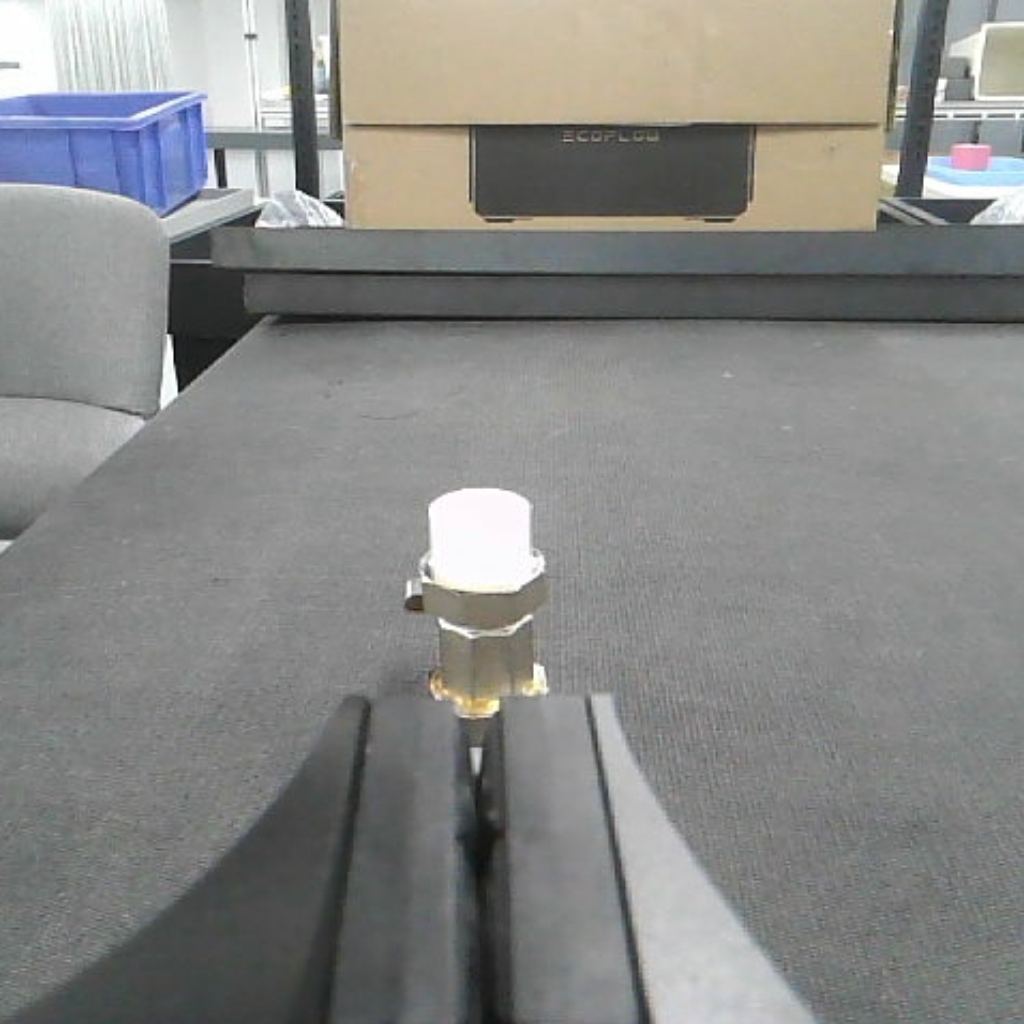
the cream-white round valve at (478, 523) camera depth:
32.6 cm
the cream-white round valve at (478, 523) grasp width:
3.1 cm
